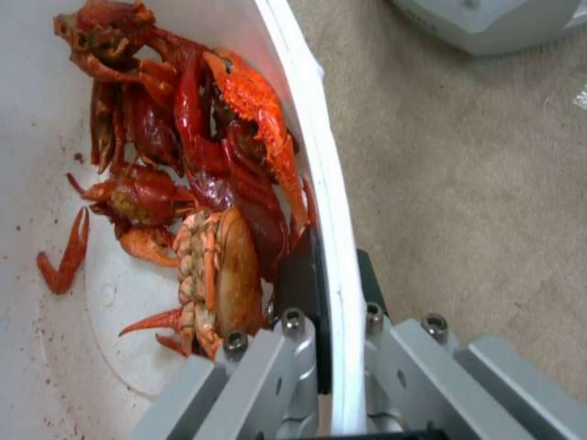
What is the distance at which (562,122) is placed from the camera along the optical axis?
58.1 centimetres

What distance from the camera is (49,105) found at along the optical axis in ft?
0.62

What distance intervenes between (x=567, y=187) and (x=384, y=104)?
14.87 inches

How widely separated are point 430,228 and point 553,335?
0.922 ft

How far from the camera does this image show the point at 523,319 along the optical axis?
60.8 cm

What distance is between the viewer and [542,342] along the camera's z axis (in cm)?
60.5

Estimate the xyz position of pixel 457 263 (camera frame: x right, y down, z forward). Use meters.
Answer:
(0.356, 0.071, 0.647)

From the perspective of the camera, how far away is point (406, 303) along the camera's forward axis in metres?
0.70

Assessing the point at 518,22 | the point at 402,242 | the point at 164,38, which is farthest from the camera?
the point at 402,242

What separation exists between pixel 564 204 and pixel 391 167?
0.33m

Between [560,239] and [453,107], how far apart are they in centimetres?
28.4

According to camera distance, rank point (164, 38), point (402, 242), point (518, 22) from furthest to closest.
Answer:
1. point (402, 242)
2. point (518, 22)
3. point (164, 38)

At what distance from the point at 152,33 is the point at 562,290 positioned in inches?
30.14

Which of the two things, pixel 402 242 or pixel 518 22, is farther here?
pixel 402 242

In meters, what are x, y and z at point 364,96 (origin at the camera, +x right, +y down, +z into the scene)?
(0.171, -0.223, 0.716)

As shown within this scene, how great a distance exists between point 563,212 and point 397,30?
444 mm

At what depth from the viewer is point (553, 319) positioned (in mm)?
594

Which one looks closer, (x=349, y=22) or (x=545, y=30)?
(x=545, y=30)

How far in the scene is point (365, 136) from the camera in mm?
715

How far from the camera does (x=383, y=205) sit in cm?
70.2

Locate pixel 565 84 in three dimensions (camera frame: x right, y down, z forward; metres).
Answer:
(0.532, -0.199, 0.578)

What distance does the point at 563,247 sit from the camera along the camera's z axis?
0.58 metres
